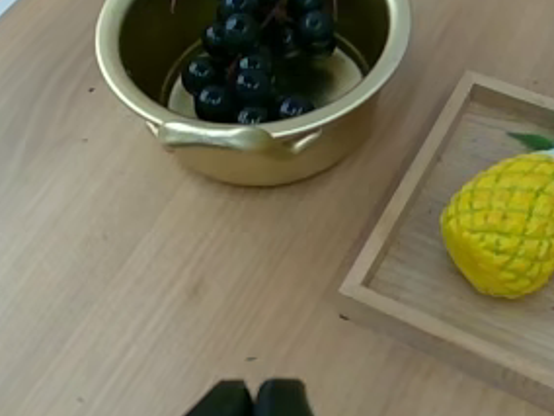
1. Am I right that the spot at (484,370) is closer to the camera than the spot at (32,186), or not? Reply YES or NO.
YES
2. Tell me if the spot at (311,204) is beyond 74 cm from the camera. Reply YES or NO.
NO
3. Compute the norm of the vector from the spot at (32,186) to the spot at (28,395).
12.6 cm
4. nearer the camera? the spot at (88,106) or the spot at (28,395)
the spot at (28,395)
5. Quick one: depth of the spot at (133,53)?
41.9 cm
